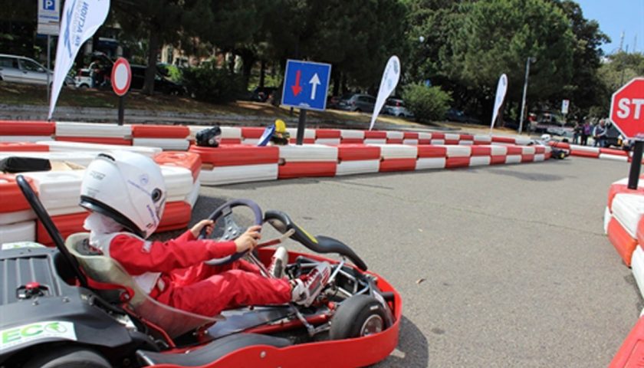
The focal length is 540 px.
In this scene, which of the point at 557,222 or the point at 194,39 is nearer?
the point at 557,222

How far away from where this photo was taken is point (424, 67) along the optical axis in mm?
47469

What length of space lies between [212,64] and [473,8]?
950 inches

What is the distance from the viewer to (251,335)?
2.58m

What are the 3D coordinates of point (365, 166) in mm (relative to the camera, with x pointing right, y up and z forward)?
(810, 322, 10016)

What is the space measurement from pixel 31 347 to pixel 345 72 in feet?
99.9

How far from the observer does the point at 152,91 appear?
947 inches

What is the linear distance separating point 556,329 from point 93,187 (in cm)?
308

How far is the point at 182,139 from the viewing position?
10977mm

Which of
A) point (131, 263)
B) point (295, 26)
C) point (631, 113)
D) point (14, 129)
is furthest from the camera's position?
point (295, 26)

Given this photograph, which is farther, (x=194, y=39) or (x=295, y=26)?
(x=295, y=26)

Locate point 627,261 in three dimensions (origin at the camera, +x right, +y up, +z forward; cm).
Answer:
(296, -75, 519)

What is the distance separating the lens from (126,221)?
243 centimetres

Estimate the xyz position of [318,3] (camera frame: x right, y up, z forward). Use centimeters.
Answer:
(-17, 909, 2697)

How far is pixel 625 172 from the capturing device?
15.7 meters

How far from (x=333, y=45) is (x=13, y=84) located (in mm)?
14360

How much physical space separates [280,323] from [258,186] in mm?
4835

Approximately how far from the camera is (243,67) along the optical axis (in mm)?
37438

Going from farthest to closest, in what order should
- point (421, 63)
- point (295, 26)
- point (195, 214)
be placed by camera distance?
point (421, 63) > point (295, 26) > point (195, 214)

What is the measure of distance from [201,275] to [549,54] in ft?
134

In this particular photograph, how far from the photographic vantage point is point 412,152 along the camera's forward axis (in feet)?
36.8

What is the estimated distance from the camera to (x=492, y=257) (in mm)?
5234

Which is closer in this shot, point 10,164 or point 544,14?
point 10,164
